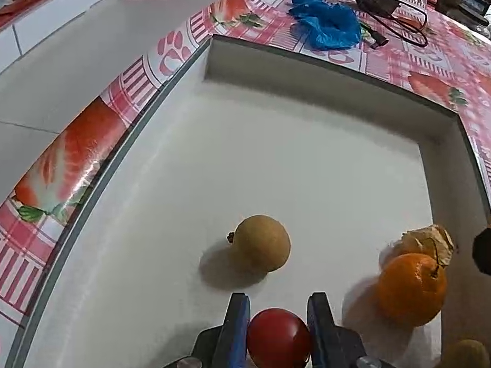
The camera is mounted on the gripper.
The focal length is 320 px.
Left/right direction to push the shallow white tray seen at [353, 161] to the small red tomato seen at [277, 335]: left.
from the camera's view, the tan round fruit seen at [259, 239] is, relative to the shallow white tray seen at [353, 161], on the left.
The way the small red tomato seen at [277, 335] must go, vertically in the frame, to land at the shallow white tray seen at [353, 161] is up.
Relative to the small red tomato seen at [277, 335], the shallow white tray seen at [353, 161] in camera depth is farther.
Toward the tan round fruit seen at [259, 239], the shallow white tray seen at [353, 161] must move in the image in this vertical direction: down.
